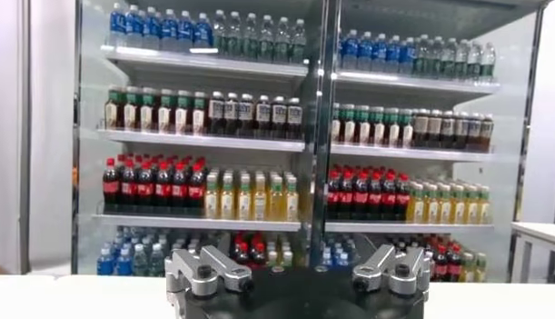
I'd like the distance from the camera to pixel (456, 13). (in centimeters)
152.7 cm
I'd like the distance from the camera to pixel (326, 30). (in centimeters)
137.6 cm
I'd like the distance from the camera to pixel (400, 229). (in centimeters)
140.8 cm
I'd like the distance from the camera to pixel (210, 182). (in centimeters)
132.7 cm
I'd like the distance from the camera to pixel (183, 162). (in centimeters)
142.6 cm
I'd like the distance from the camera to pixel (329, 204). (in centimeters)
140.1 cm
